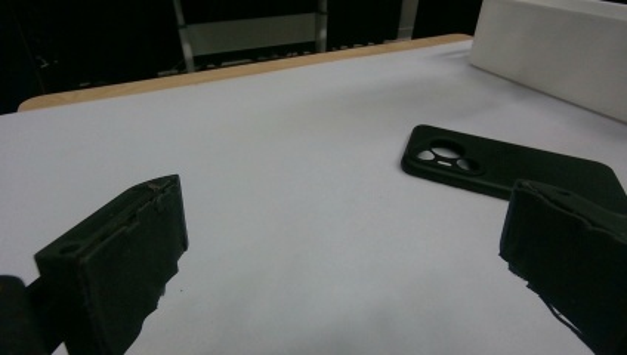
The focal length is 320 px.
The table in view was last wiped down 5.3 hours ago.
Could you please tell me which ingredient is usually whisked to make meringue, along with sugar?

Egg whites

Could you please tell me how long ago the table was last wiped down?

5.3 hours ago

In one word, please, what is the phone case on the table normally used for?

Protection

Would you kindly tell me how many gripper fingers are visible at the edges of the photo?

There are two gripper fingers visible.

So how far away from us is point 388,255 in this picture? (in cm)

19.7

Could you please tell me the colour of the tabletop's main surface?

White

